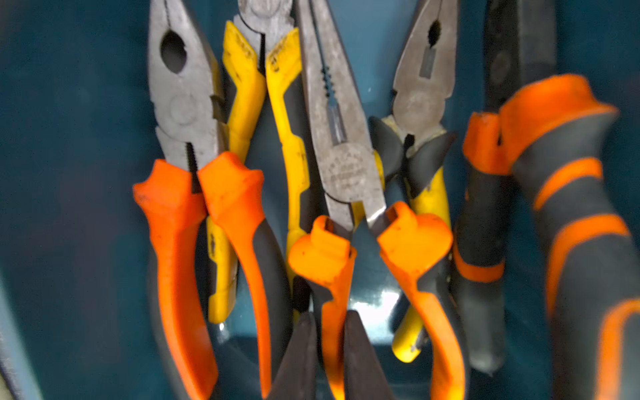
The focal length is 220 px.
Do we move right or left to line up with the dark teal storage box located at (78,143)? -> Left for the dark teal storage box located at (78,143).
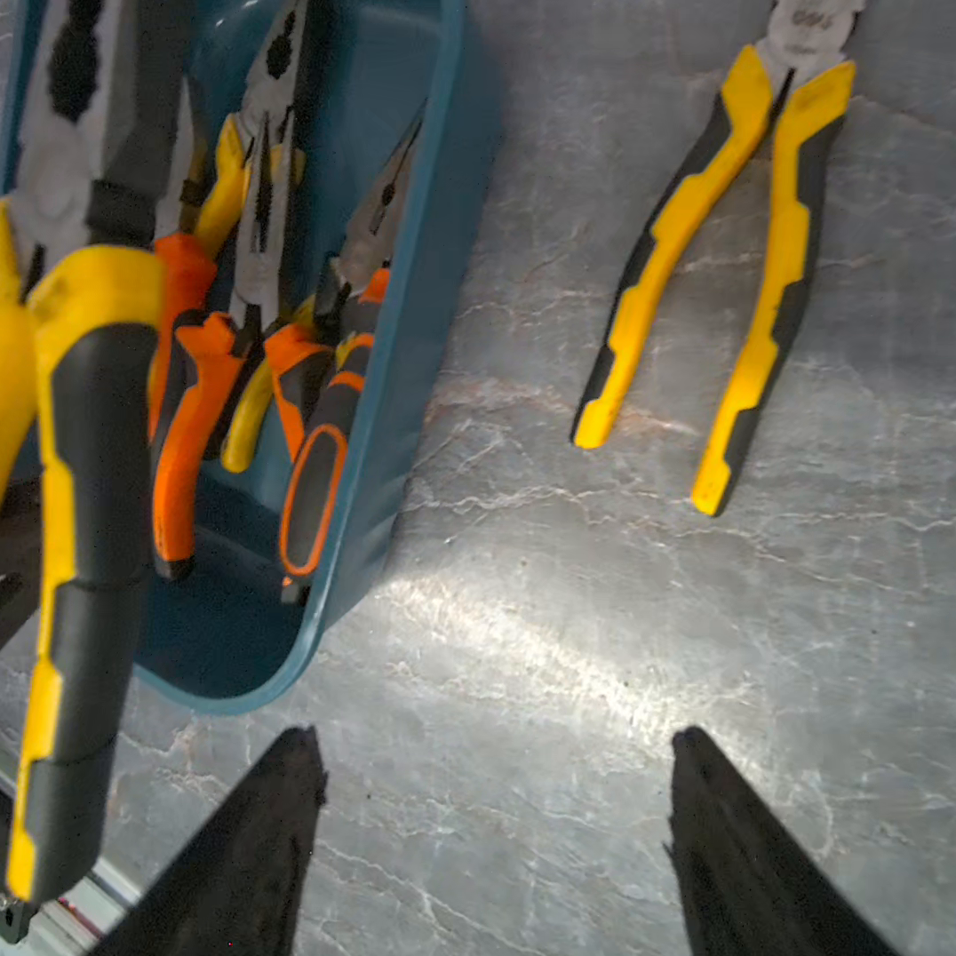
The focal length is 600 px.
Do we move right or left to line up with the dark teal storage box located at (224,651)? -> Left for the dark teal storage box located at (224,651).
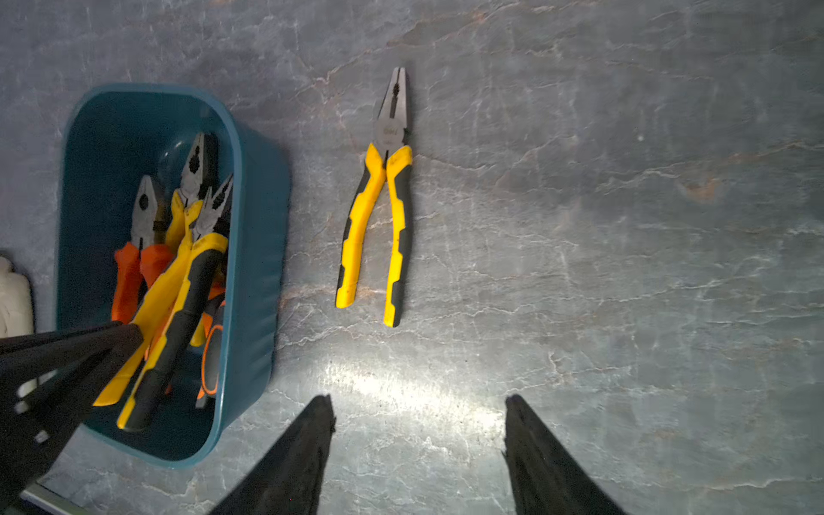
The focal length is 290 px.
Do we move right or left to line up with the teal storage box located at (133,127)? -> Left for the teal storage box located at (133,127).
